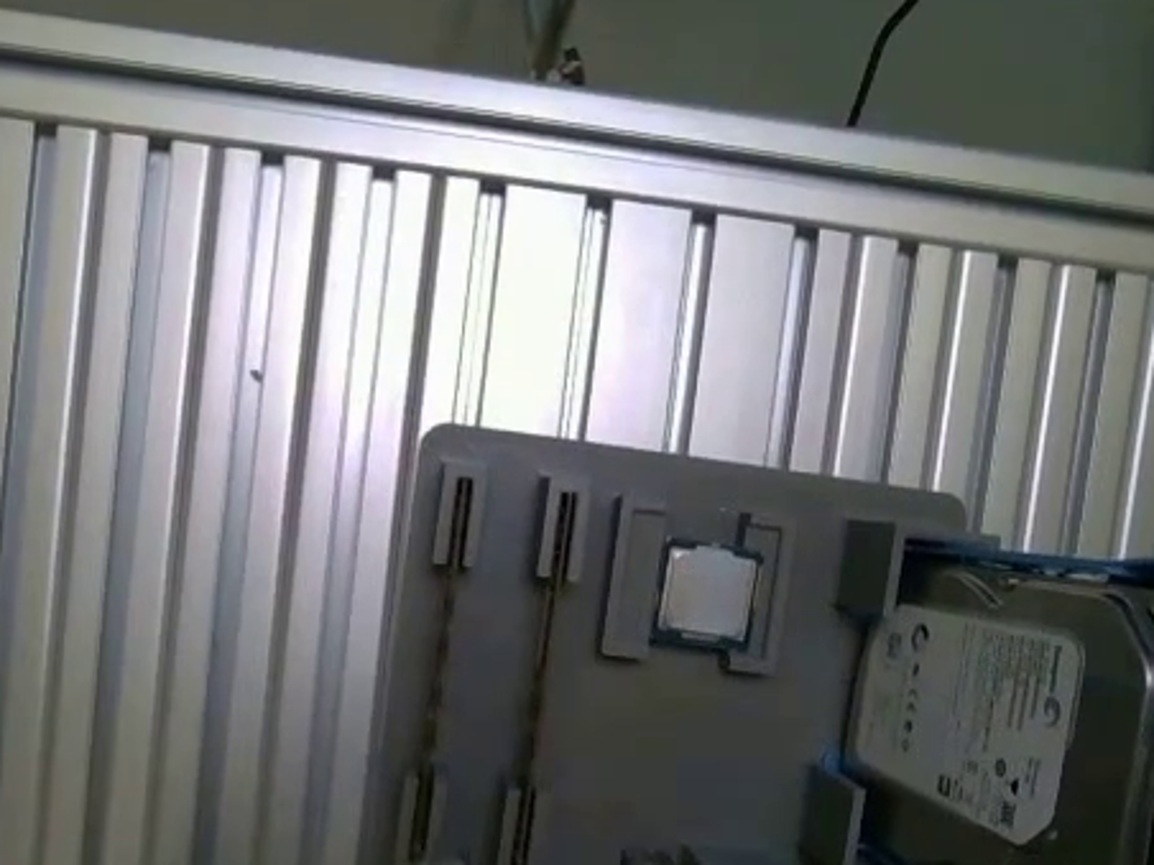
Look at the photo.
Question: Depth reading at the square silver processor chip near 708,590, in mm? Roughly is fine.
Answer: 360 millimeters

Question: From this photo, how wide is the square silver processor chip near 708,590, in mm? Roughly is fine.
Answer: 33 millimeters

